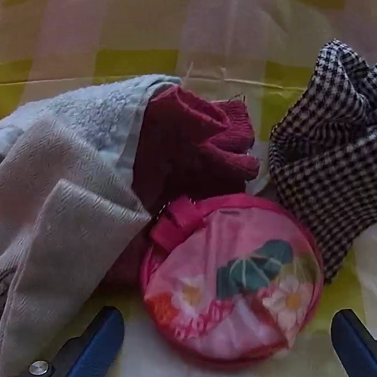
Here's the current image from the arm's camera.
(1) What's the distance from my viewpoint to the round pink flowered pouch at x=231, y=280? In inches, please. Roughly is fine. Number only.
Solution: 4
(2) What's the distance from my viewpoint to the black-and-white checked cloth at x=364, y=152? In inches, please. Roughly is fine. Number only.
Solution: 3
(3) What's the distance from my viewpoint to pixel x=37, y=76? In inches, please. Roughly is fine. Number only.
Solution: 7
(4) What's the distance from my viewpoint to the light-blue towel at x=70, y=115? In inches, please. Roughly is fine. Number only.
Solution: 4
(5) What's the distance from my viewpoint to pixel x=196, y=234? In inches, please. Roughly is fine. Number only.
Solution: 4
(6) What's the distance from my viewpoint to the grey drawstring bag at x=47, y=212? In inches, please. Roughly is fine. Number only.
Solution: 3
